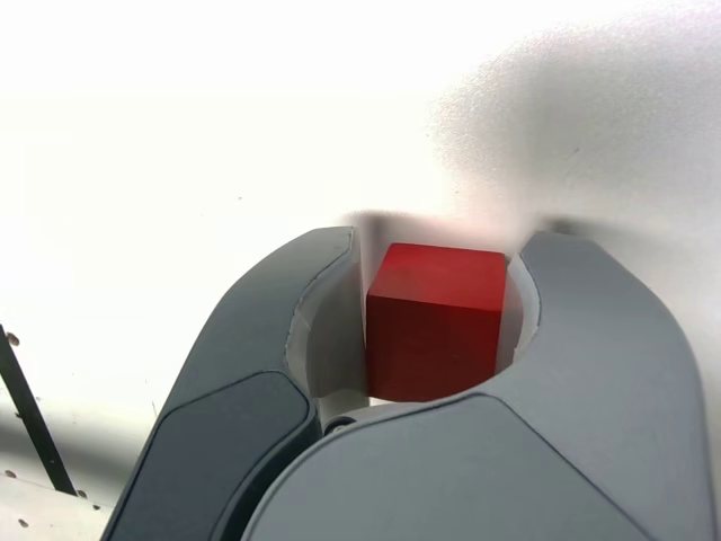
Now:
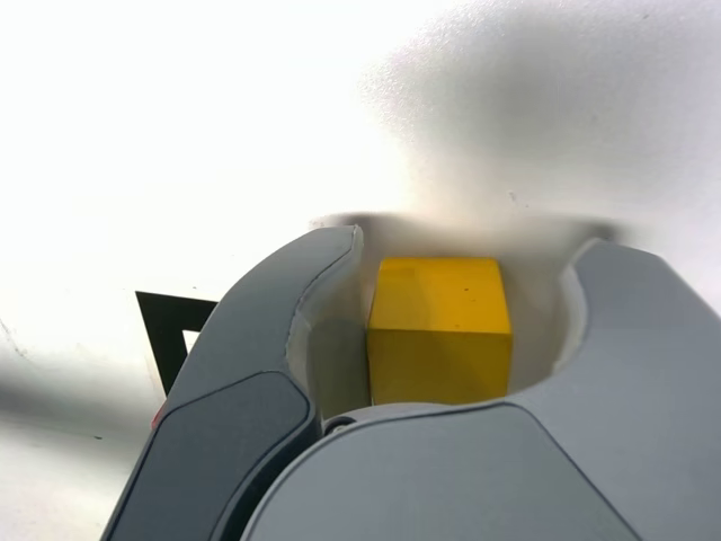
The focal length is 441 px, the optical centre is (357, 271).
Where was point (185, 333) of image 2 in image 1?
hidden
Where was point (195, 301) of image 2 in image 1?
hidden
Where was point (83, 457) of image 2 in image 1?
out of view
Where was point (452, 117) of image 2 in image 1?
hidden
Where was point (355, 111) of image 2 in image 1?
hidden
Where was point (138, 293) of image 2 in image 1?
hidden
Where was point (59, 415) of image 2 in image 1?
hidden
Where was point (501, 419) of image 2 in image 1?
on the gripper
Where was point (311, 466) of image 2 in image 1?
on the gripper
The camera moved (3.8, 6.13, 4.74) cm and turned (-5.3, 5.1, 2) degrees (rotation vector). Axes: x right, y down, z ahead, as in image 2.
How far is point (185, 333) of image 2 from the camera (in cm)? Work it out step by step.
Same point in image 1: hidden, so can't triangulate
Depth by eye ≈ 19.3 cm
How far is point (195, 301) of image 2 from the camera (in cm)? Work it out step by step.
Same point in image 1: hidden, so can't triangulate
Depth by eye ≈ 18.2 cm
